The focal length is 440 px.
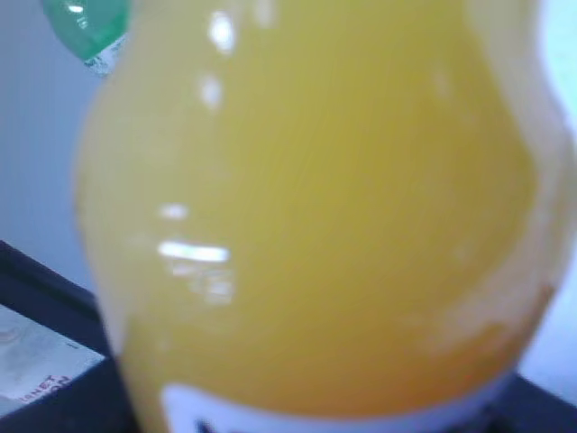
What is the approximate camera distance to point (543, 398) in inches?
2.78

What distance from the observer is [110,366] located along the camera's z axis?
8.0 centimetres

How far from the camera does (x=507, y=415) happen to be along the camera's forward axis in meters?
0.065

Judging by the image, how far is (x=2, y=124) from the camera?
9.80 inches

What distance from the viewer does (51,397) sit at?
0.230ft

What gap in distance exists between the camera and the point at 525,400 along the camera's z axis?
70 mm

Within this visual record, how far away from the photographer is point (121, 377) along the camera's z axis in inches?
2.99

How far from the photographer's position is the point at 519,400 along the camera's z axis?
70 millimetres
